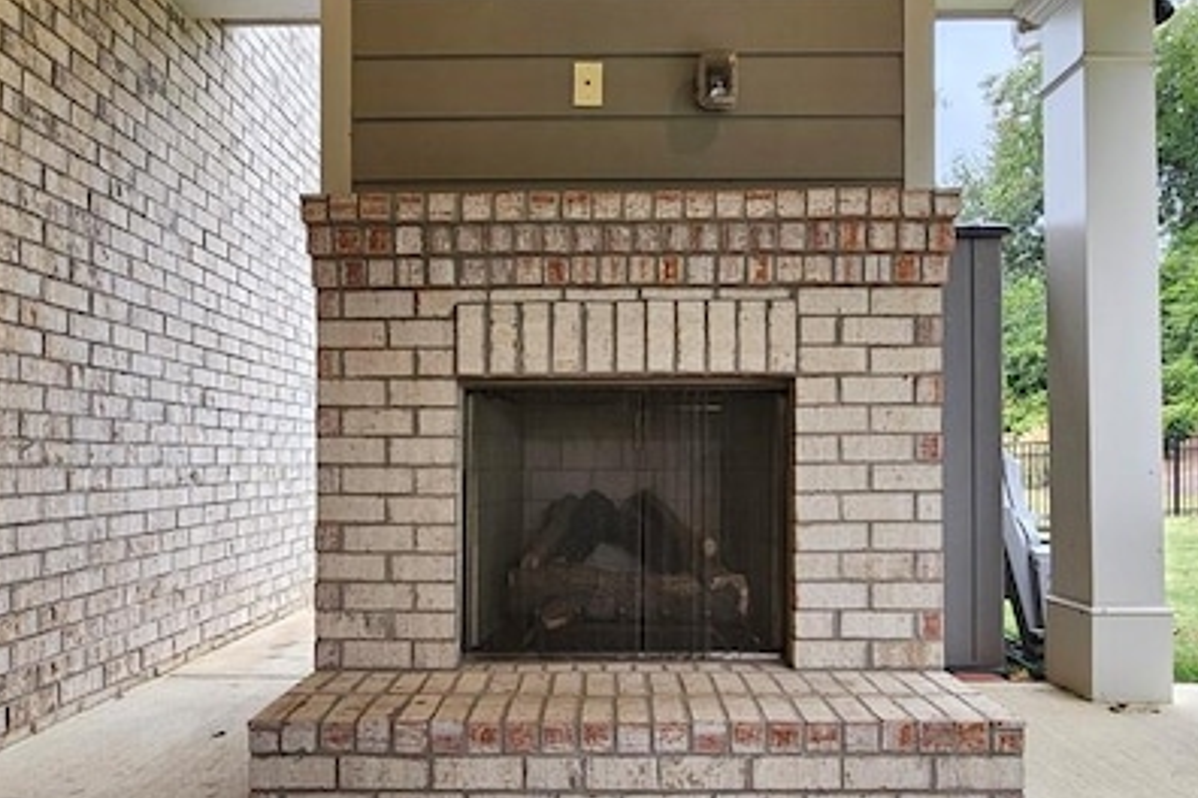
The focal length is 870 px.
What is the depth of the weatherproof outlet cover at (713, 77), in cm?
227.1
